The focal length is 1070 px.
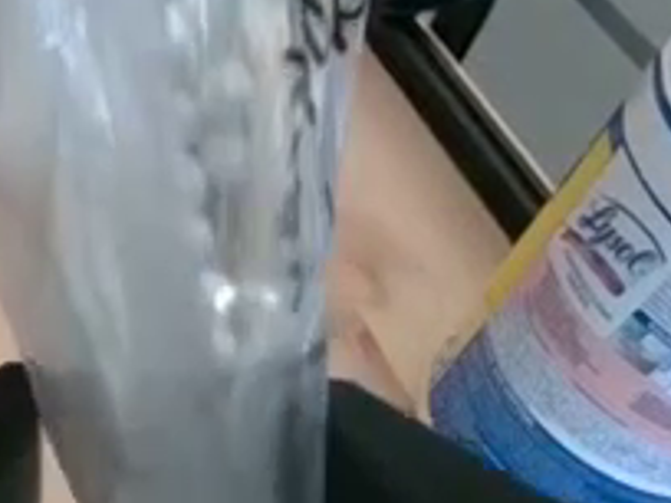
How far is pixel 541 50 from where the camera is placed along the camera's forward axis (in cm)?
233.3

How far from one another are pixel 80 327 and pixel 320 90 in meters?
0.03

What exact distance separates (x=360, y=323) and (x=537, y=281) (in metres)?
0.12

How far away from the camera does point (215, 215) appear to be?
77mm

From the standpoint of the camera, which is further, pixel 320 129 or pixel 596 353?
pixel 596 353

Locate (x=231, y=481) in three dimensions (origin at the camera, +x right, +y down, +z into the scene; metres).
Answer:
(-0.008, 0.018, 0.083)

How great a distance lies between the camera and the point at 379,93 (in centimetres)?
57.9

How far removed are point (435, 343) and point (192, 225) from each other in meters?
0.41

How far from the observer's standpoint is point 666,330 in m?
0.33

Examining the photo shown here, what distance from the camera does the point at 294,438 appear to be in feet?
0.28

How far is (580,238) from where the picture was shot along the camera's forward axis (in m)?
0.35

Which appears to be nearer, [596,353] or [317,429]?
[317,429]

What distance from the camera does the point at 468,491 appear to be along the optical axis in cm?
8.0

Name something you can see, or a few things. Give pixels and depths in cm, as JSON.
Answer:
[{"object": "packet", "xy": [159, 123], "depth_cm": 7.4}]

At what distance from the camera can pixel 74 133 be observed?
0.236ft

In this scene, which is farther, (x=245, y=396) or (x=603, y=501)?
(x=603, y=501)

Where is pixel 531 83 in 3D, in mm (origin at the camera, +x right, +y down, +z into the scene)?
(368, -332, 2257)
